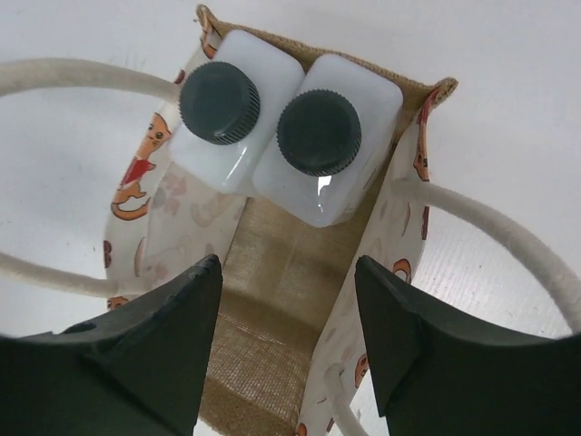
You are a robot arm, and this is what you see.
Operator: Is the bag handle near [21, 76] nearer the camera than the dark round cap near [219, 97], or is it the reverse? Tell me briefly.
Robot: The nearer one is the bag handle.
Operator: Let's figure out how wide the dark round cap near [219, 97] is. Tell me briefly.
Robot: Approximately 36 mm.
